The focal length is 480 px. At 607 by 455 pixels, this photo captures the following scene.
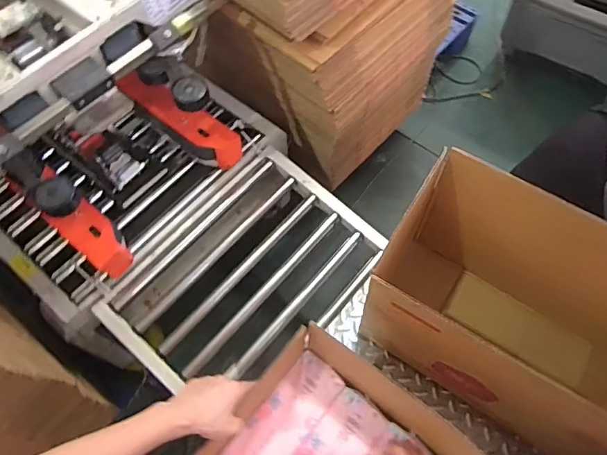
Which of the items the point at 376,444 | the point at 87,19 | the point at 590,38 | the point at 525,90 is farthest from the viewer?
the point at 525,90

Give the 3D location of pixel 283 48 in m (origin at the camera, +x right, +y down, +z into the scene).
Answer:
(-0.045, -0.396, 1.059)

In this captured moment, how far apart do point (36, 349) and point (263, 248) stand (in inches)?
21.20

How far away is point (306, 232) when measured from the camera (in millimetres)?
1168

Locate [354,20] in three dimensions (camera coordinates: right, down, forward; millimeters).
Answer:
(113, -455, 1049)

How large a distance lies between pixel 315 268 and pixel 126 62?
1.952ft

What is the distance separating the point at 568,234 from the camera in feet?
2.98

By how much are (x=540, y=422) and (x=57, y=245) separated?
3.435 ft

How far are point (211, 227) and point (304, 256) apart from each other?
24.9cm

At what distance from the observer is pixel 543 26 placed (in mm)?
1726

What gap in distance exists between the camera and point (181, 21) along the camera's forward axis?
94.7 centimetres

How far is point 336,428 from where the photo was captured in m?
0.73

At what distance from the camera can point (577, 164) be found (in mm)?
781

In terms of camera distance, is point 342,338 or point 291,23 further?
point 342,338

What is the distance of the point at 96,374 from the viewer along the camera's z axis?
135.0cm

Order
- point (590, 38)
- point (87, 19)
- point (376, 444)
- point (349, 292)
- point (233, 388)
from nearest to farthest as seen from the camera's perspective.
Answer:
point (233, 388)
point (376, 444)
point (87, 19)
point (349, 292)
point (590, 38)

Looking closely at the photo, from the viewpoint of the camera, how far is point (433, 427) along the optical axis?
729mm

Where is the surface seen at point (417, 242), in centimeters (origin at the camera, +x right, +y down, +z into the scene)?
(25.2, 3.3, 104.9)

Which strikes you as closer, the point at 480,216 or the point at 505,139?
the point at 480,216

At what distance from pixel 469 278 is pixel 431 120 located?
3.250ft

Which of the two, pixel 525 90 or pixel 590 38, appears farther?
pixel 525 90

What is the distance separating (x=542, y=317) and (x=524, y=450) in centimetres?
26.3

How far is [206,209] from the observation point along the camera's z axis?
1.19 metres
